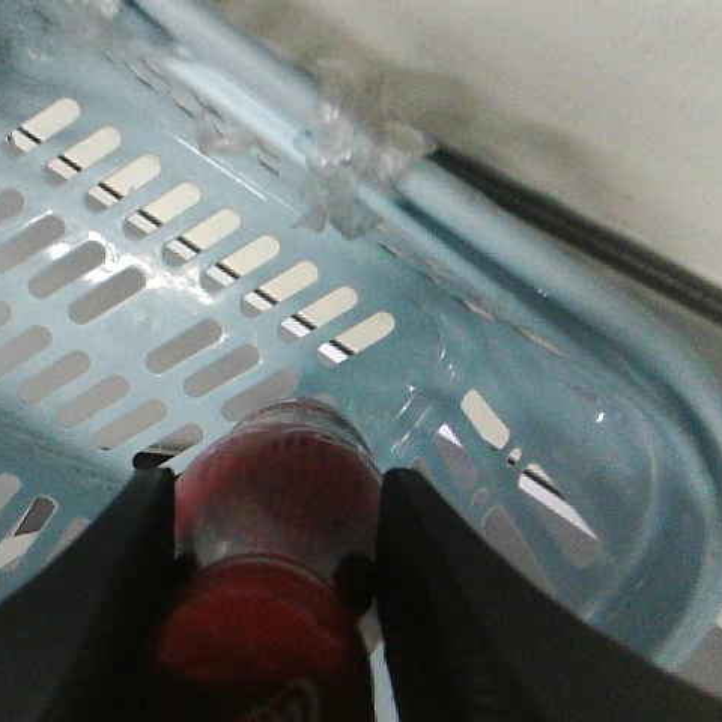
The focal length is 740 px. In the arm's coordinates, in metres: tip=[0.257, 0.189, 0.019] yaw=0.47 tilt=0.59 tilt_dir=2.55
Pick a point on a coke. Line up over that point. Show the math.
Coke: pixel (279, 498)
Spot straight below the gripper: (277, 521)
Offset right in the image ≈ 0.001 m
Offset up in the image ≈ 0.005 m
Image right, in the arm's axes = (cos(yaw), sin(yaw)) = (cos(0.47), sin(0.47)) = (0.892, 0.453)
Image up, in the arm's axes = (-sin(yaw), cos(yaw)) = (-0.453, 0.892)
Move = offset right · image right + offset up · image up = 0.001 · (0.892, 0.453) + 0.005 · (-0.453, 0.892) = (-0.001, 0.005) m
New position = tip + move = (0.257, 0.189) + (-0.001, 0.005) = (0.256, 0.194) m
Length of the move = √((-0.001)² + 0.005²) = 0.005 m
Already lined up (within 0.02 m)? 0.005 < 0.02, so yes
